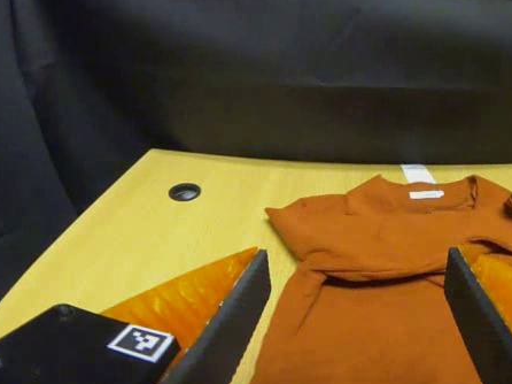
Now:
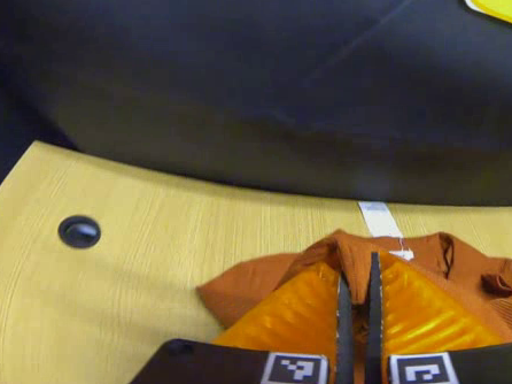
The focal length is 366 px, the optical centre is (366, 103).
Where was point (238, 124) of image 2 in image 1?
[293, 96]
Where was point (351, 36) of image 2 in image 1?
[349, 22]
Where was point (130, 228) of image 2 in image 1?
[221, 188]
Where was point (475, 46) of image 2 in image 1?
[436, 12]
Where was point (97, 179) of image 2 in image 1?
[198, 165]
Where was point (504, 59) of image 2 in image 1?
[462, 17]
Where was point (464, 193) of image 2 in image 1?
[488, 142]
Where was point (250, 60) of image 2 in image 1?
[292, 48]
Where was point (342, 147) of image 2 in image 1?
[369, 105]
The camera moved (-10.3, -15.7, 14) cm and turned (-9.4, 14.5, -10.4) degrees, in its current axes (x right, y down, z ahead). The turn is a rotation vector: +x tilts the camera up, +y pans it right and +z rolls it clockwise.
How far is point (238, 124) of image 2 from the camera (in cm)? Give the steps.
In image 1: (293, 96)
Lens distortion: too large to triangulate
Depth ≈ 36.4 cm
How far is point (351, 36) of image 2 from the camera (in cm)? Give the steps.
In image 1: (349, 22)
Lens distortion: too large to triangulate
Depth ≈ 32.5 cm
